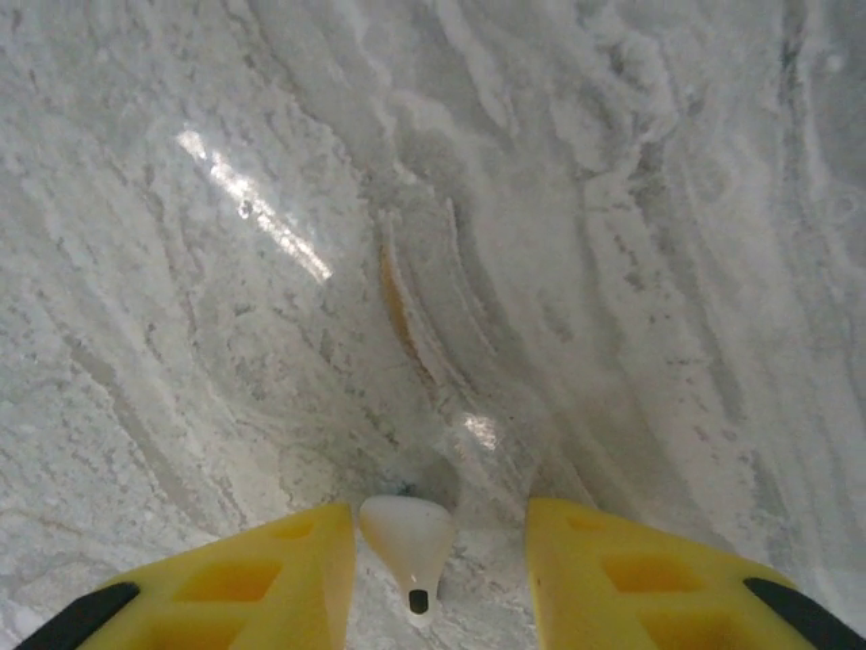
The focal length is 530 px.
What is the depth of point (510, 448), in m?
0.09
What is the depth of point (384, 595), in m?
0.11
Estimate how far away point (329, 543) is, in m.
0.08
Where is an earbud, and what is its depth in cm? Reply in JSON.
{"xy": [407, 531], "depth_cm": 8.8}
